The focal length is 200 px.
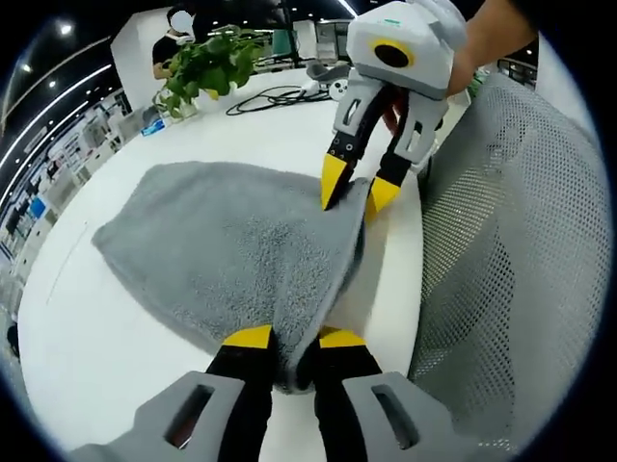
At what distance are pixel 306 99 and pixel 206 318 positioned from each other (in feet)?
1.727

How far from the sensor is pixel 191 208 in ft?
0.674

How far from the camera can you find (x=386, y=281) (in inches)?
5.63

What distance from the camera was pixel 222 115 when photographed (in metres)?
0.488

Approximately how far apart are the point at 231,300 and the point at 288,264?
5.0 cm

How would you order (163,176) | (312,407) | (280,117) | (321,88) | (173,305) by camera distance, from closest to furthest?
(312,407) < (173,305) < (163,176) < (280,117) < (321,88)

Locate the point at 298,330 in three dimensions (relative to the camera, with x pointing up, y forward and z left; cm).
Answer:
(-5.3, 10.5, 0.3)

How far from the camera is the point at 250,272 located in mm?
149

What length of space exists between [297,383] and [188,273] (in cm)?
12.4

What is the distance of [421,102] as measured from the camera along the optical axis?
0.388 feet

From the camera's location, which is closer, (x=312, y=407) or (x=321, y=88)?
(x=312, y=407)

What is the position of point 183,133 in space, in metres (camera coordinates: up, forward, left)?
(0.293, 0.460, 0.342)

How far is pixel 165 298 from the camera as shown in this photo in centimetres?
13.9

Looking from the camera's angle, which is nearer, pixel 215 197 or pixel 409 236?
pixel 409 236

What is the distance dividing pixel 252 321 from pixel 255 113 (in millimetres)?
491

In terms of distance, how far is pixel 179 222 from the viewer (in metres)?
0.194

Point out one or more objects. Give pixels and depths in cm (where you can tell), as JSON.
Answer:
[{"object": "white table", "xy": [116, 356]}, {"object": "grey towel", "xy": [212, 260], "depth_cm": 16.1}]

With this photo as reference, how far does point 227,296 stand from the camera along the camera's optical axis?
0.139 metres
